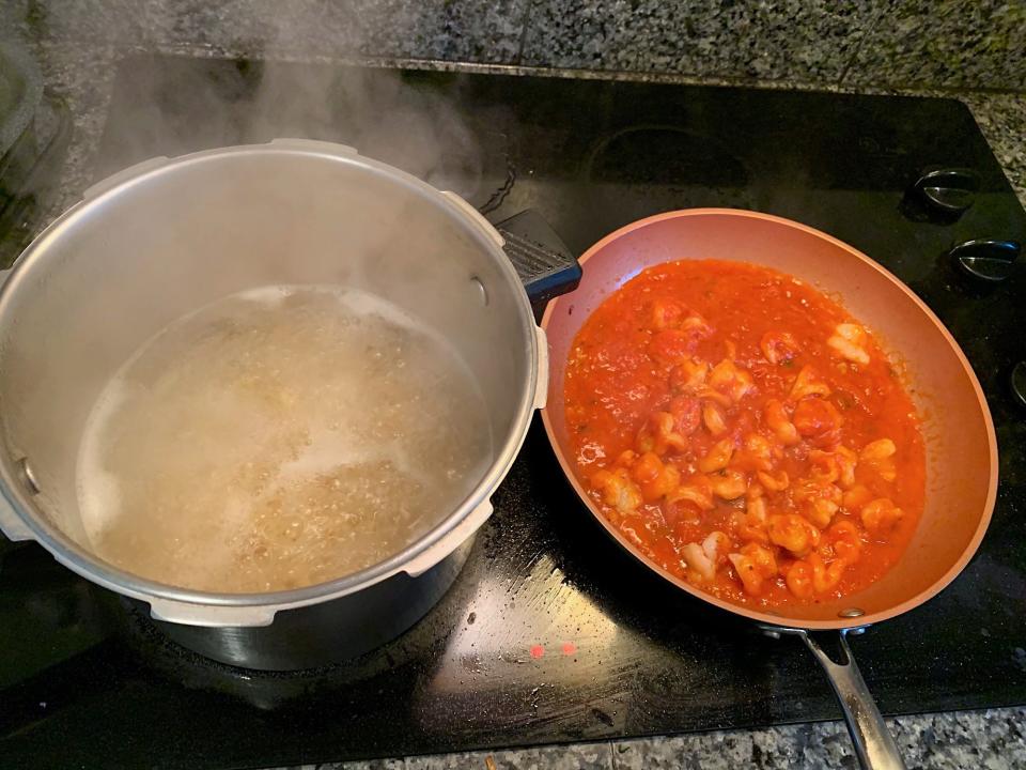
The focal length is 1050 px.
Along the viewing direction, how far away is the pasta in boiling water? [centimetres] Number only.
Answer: 60.4
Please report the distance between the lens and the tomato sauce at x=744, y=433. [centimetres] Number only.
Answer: 64.4
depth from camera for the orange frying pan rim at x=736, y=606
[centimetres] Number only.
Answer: 54.0
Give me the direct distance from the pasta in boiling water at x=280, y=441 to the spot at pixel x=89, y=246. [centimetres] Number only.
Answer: 14.7
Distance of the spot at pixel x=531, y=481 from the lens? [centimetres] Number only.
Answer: 61.5
